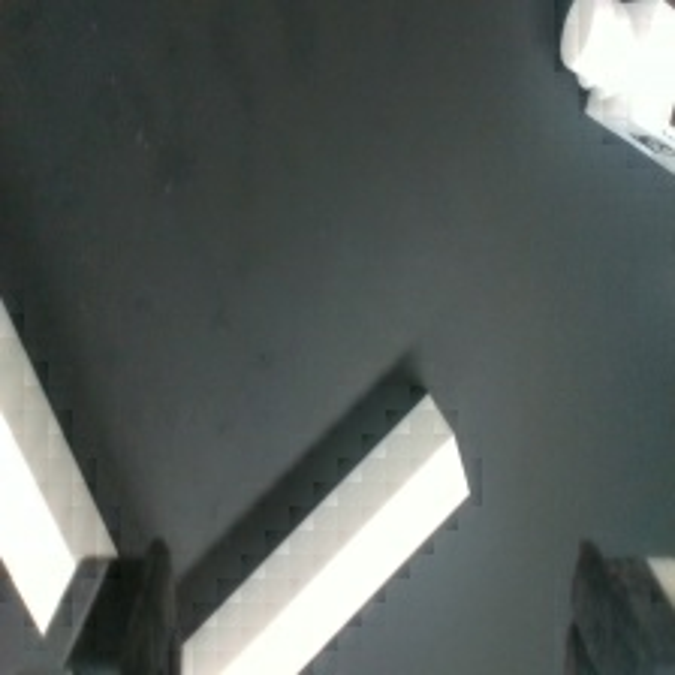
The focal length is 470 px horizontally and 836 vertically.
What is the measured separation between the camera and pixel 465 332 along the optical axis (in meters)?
0.244

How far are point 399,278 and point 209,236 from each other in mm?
89

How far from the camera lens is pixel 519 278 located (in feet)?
0.807

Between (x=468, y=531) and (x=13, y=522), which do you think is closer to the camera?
(x=13, y=522)

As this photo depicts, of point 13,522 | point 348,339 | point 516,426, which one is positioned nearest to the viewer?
point 13,522

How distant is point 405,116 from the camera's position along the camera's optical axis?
0.218 metres

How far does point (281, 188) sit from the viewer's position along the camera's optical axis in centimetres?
20.9

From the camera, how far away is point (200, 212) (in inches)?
7.93

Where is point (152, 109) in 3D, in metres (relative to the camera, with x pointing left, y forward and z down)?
(0.076, 0.192, -0.050)

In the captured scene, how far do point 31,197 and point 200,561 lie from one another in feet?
0.368

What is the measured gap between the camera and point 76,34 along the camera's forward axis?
182 mm

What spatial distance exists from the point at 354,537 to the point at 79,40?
0.161 m

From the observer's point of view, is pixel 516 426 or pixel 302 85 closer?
pixel 302 85

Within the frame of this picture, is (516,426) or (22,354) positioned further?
(516,426)

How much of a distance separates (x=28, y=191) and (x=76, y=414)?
0.053 metres

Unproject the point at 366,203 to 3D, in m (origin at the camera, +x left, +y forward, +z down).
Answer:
(-0.011, 0.220, -0.034)

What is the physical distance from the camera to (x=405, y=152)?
0.723 ft

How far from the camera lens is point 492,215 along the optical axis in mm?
237

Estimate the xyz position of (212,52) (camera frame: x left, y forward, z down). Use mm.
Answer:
(53, 194, -64)

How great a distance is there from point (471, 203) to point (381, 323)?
0.055 m

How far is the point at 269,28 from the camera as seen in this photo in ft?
0.649

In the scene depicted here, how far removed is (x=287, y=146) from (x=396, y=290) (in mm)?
65

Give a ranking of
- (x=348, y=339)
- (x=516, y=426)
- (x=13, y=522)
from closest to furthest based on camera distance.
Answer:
(x=13, y=522) → (x=348, y=339) → (x=516, y=426)
